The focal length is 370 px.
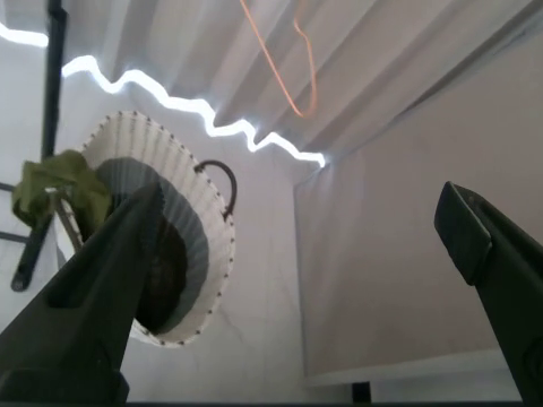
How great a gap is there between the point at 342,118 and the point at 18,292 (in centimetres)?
125.4

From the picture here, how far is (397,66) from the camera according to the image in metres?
1.270

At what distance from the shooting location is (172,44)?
1.265m

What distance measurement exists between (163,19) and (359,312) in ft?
3.782

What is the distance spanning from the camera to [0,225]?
100.1 centimetres

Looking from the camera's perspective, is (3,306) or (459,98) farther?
(459,98)

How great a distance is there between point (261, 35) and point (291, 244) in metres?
0.799

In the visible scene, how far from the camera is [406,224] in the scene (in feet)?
3.782

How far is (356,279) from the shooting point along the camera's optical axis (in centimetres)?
123.7

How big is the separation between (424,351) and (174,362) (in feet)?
2.339

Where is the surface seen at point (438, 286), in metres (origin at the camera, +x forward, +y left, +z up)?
(1.001, -0.463, -0.230)

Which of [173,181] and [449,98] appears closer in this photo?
[173,181]

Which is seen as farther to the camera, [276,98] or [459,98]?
[276,98]

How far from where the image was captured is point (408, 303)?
3.470ft

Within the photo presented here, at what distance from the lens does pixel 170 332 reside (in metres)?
0.799

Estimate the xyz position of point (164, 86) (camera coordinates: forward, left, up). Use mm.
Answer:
(1416, 413, 454)

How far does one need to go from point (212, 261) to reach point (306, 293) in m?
0.607

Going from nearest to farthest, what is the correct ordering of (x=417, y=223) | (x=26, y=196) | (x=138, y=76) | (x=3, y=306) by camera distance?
(x=26, y=196)
(x=3, y=306)
(x=417, y=223)
(x=138, y=76)

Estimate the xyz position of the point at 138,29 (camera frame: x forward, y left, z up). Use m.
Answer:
(1.194, 0.435, 0.570)

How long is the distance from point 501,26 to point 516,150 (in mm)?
458

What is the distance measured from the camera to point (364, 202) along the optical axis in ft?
4.338

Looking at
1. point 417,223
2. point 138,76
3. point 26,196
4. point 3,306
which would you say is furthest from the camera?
point 138,76

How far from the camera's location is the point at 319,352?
126.7 centimetres
